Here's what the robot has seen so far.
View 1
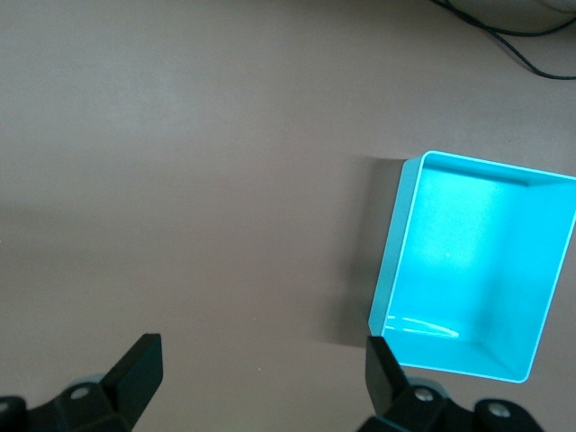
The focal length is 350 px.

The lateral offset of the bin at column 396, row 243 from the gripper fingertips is 7 inches to the right.
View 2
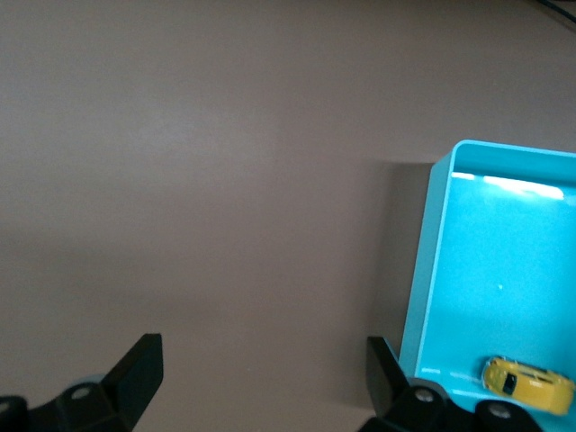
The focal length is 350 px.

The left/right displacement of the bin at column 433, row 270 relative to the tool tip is 7 inches to the right.
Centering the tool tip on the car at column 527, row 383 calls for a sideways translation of 12 inches to the right.
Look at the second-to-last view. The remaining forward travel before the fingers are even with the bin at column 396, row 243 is 15 inches.
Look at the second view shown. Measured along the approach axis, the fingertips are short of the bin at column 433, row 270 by 8 inches.
